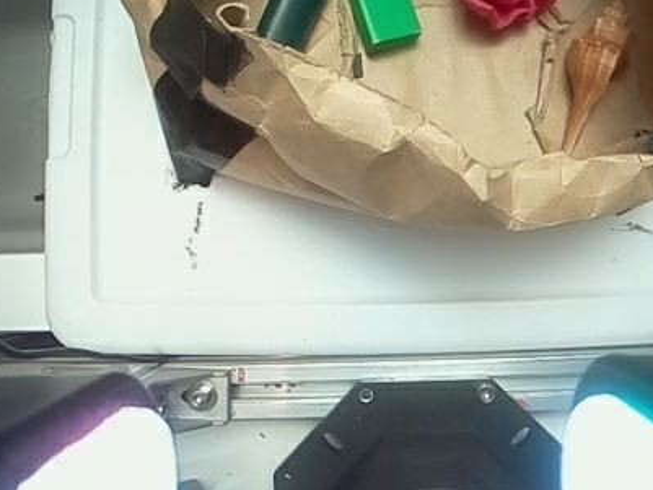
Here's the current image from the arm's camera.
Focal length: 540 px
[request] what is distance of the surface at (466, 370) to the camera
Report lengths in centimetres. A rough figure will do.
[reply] Roughly 28 cm from the viewpoint.
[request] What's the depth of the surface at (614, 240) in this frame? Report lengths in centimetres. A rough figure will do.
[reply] I'd estimate 28 cm.
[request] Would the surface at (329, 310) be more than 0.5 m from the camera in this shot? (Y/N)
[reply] N
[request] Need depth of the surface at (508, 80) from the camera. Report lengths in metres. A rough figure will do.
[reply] 0.29 m or so.
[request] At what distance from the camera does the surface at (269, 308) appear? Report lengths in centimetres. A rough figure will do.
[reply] Its depth is about 28 cm.
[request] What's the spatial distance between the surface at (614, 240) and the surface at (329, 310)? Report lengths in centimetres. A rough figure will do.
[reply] Just about 16 cm.
